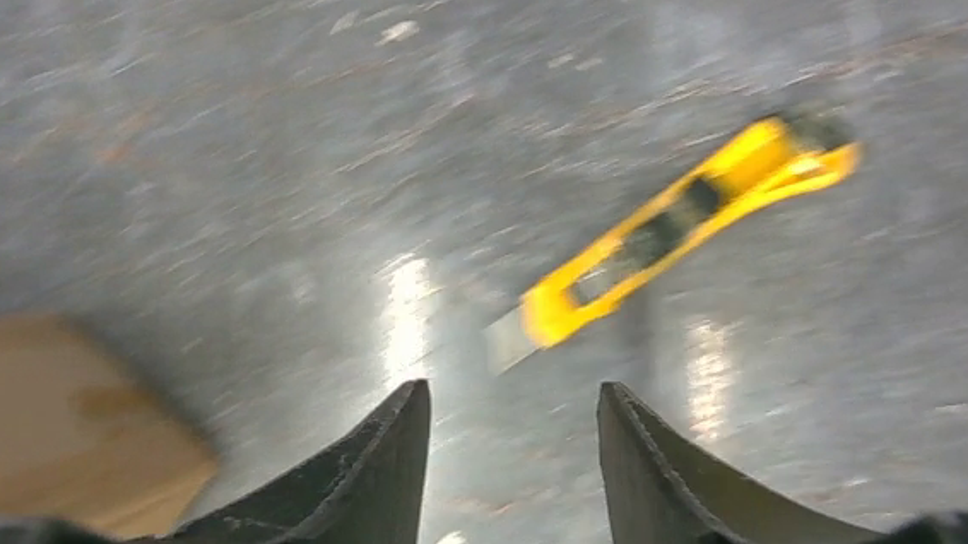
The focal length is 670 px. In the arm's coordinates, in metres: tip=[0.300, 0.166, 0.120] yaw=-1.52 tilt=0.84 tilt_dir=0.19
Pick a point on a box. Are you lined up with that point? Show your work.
Box: pixel (77, 445)
Going straight down, the gripper lands at: (561, 346)
Offset right in the image ≈ -0.166 m
Offset up in the image ≈ -0.031 m
Image right, in the arm's axes = (cos(yaw), sin(yaw)) = (cos(-1.52), sin(-1.52)) = (0.051, -0.999)
Image up, in the arm's axes = (-sin(yaw), cos(yaw)) = (0.999, 0.051)
Move = offset right × image right + offset up × image up = -0.166 × (0.051, -0.999) + (-0.031) × (0.999, 0.051) = (-0.039, 0.164) m
Goal = tip + move = (0.300, 0.166) + (-0.039, 0.164) = (0.261, 0.330) m
Distance to move = √((-0.039)² + 0.164²) = 0.169 m
Lined up (within 0.02 m)? 0.169 ≥ 0.02, so no
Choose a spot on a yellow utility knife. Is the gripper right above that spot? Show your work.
Yellow utility knife: pixel (789, 154)
Going straight down, the gripper lands at: (561, 346)
Offset right in the image ≈ 0.082 m
Offset up in the image ≈ 0.069 m
Image right, in the arm's axes = (cos(yaw), sin(yaw)) = (cos(-1.52), sin(-1.52)) = (0.051, -0.999)
Image up, in the arm's axes = (-sin(yaw), cos(yaw)) = (0.999, 0.051)
Move = offset right × image right + offset up × image up = 0.082 × (0.051, -0.999) + 0.069 × (0.999, 0.051) = (0.073, -0.078) m
Goal = tip + move = (0.300, 0.166) + (0.073, -0.078) = (0.373, 0.088) m
Distance to move = √(0.073² + (-0.078)²) = 0.107 m
Lined up (within 0.02 m)? 0.107 ≥ 0.02, so no
